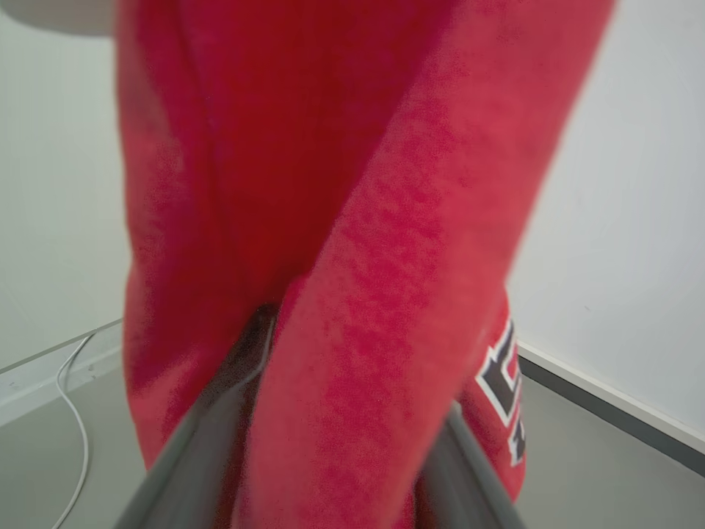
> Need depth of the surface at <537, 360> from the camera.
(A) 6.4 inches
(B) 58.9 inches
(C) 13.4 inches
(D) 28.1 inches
(D) 28.1 inches
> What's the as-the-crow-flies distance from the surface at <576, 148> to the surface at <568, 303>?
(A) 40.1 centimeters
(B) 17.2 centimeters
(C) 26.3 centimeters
(C) 26.3 centimeters
